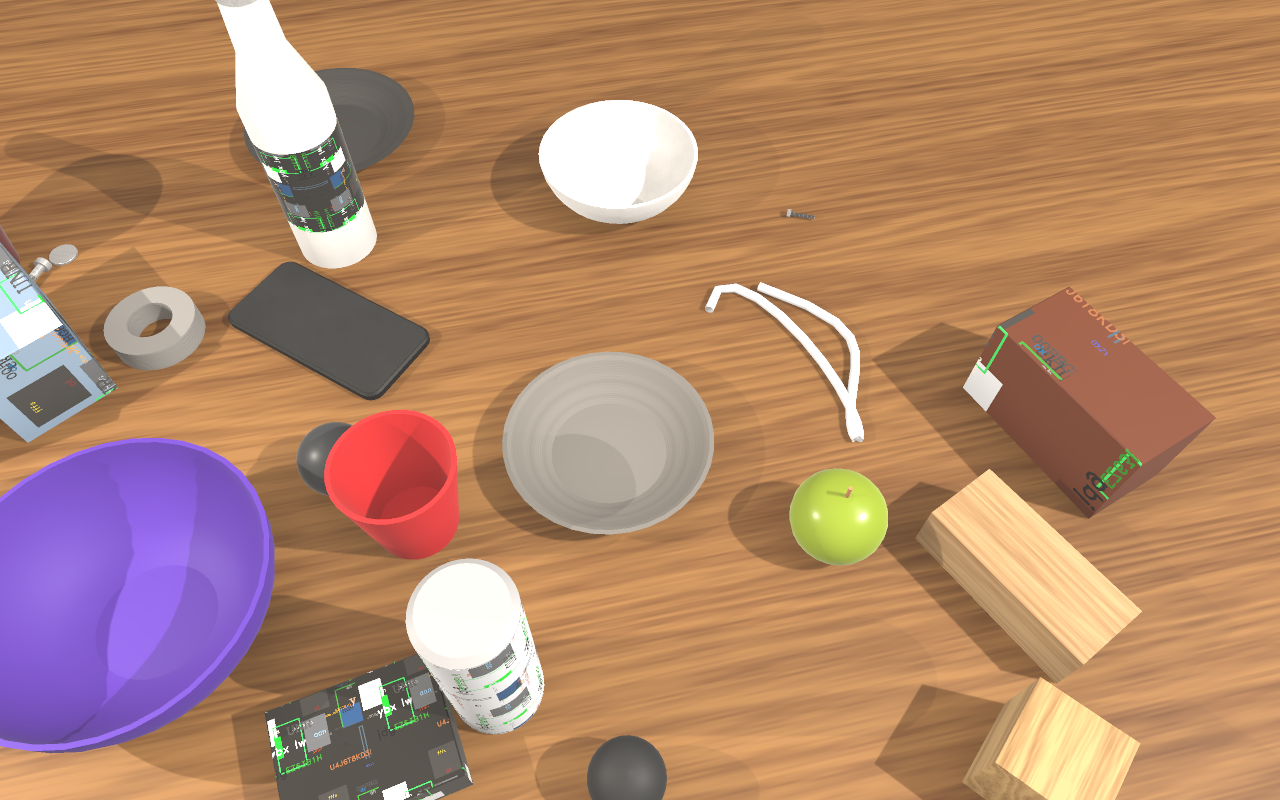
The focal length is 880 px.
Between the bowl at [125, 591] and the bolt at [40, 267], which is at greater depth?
bolt
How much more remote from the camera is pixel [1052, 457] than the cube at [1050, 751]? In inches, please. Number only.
5.3
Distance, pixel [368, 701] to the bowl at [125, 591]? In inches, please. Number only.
7.3
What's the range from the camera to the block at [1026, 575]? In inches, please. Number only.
20.3
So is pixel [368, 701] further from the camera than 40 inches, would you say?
nope
